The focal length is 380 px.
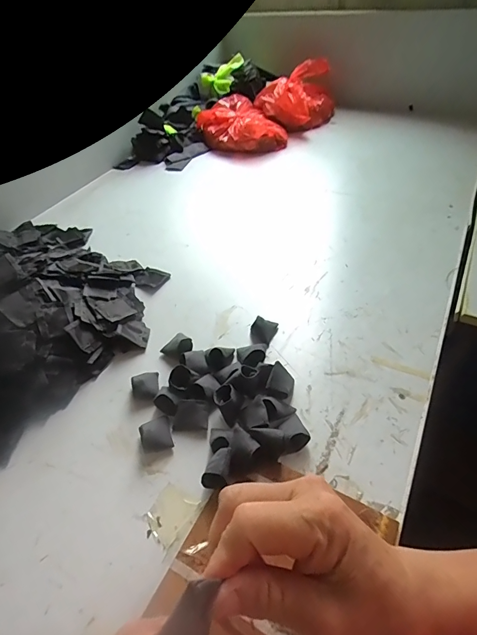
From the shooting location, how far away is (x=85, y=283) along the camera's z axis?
24.26 inches

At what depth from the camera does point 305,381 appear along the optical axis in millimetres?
510

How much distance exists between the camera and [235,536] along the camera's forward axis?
0.561 feet

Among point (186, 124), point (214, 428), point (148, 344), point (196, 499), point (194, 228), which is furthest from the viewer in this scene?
point (186, 124)

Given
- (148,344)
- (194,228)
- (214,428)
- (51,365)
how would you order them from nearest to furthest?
1. (214,428)
2. (51,365)
3. (148,344)
4. (194,228)

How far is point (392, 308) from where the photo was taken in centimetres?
58.2

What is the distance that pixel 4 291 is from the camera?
0.536 meters

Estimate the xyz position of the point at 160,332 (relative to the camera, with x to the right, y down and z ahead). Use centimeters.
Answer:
(-11.9, 2.3, 58.9)

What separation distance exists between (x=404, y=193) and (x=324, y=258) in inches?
10.40

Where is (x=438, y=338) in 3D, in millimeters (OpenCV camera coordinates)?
(279, 29, 538)

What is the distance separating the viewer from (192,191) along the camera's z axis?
92.1 centimetres

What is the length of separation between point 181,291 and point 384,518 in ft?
1.457

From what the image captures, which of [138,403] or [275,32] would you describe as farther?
[275,32]

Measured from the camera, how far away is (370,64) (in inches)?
48.48

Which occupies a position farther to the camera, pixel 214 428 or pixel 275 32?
pixel 275 32

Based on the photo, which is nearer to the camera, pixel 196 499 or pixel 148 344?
pixel 196 499

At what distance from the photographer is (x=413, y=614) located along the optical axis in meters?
0.176

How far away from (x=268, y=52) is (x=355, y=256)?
39.17 inches

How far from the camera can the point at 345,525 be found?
172mm

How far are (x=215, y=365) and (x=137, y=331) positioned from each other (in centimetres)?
14.5

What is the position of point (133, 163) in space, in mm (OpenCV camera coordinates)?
(-280, -412, 1025)

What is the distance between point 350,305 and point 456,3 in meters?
0.951

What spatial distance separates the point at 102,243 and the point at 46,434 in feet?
1.395
